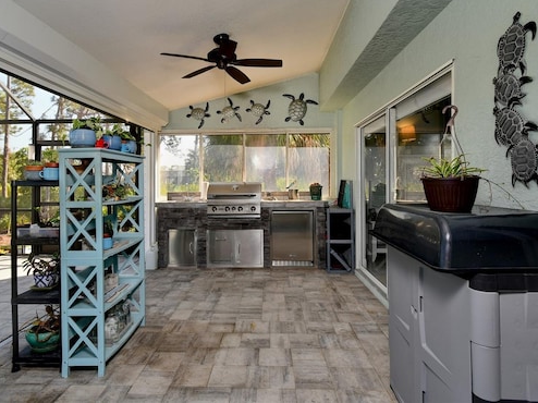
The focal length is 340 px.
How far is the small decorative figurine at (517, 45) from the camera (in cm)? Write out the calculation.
Endpoints: (518, 11), (500, 68)
Real span ≈ 26.0 cm
Span in the image = √((518 - 500)² + (68 - 11)²) = 60 px
Depth = focal length · real span / span in the image = 340 · 26.0 / 60 = 147.3 cm
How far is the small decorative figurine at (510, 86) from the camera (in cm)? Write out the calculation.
Endpoints: (493, 81), (532, 81)
Real span ≈ 17.6 cm
Span in the image = 532 - 493 = 39 px
Depth = focal length · real span / span in the image = 340 · 17.6 / 39 = 153.4 cm
